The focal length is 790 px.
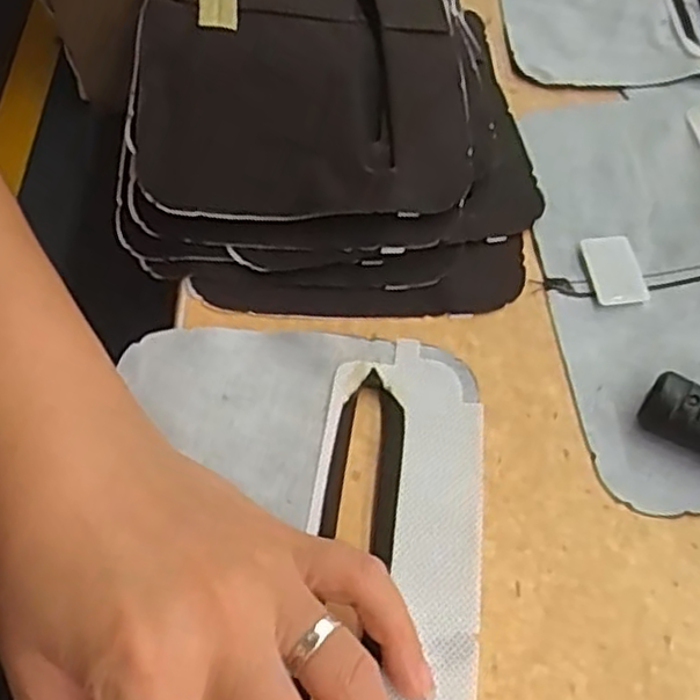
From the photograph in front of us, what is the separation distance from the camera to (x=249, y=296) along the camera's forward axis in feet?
0.98

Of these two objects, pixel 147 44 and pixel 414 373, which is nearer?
pixel 414 373

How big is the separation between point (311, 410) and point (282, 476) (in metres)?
0.03

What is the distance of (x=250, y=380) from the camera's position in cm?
27.1

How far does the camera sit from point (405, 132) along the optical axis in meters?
0.31

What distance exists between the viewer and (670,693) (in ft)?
0.70

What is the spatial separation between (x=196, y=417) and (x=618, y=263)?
0.17 meters

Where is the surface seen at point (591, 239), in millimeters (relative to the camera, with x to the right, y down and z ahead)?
(94, -43, 303)

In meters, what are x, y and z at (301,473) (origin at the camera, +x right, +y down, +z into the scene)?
(-0.015, 0.040, 0.253)

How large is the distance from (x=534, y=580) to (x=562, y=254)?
12.9 centimetres

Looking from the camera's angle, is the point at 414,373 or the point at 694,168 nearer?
the point at 414,373

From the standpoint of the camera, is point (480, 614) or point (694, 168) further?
point (694, 168)

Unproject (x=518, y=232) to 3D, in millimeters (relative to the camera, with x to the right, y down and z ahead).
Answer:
(67, -46, 309)

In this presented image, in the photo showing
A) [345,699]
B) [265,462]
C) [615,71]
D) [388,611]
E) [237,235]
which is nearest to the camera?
[345,699]

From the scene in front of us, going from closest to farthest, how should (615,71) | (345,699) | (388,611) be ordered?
(345,699)
(388,611)
(615,71)

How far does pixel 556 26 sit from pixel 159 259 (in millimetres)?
225

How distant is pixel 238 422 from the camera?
26.4 cm

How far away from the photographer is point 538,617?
0.748 ft

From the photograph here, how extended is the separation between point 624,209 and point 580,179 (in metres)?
0.02

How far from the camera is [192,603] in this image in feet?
0.60

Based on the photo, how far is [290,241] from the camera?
299 millimetres

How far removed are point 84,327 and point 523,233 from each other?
0.549ft

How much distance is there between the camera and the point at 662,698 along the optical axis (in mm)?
214
